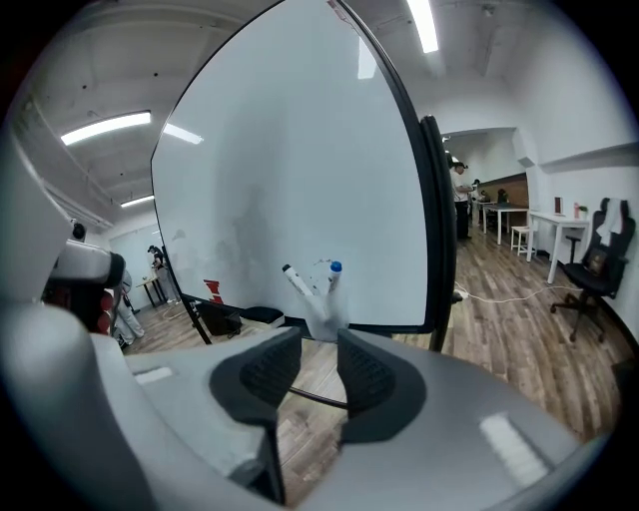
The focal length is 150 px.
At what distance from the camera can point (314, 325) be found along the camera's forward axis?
246mm

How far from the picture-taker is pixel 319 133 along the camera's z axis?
20.9 cm

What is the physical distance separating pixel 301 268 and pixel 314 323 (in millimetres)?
111

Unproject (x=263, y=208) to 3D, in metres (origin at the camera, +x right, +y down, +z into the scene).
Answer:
(-0.118, -0.098, 0.296)

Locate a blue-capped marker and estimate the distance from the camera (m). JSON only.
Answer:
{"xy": [333, 278], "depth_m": 0.207}

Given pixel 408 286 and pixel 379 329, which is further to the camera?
pixel 379 329

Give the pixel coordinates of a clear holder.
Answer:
(321, 319)

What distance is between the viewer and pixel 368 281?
0.26 m

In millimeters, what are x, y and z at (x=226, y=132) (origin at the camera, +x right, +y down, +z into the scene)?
(-232, -305, 275)

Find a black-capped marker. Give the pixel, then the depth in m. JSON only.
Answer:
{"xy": [297, 280], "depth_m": 0.240}

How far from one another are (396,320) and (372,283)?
3.60 inches

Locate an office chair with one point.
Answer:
[597,267]

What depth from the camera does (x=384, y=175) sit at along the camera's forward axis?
0.20 metres

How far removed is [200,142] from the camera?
1.045ft

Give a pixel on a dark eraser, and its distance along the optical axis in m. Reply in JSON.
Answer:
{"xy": [262, 315], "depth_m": 0.331}

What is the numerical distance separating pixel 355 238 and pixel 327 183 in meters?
0.10

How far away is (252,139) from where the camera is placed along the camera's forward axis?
0.841 feet

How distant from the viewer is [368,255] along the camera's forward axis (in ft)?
0.79

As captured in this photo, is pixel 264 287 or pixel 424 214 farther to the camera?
pixel 264 287

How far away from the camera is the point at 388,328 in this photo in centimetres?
26.2

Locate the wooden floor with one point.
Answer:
(299,440)

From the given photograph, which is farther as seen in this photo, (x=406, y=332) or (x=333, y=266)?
(x=406, y=332)

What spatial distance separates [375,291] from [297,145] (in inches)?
11.67
